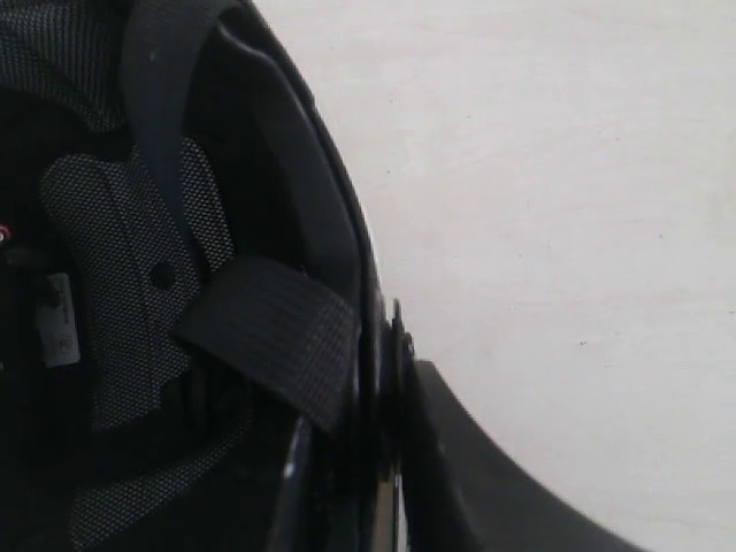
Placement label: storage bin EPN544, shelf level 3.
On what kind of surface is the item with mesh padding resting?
A pale, flat surface
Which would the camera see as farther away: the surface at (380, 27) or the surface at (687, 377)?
That would be the surface at (380, 27).
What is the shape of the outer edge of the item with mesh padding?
The outer edge of the item is curved.
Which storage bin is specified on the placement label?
EPN544
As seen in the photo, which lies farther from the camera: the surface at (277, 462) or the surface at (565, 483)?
I think the surface at (565, 483).
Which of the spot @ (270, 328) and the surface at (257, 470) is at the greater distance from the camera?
Farther: the spot @ (270, 328)
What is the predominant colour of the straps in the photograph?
The straps are predominantly black.
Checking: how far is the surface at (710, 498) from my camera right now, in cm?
Around 21.8cm.
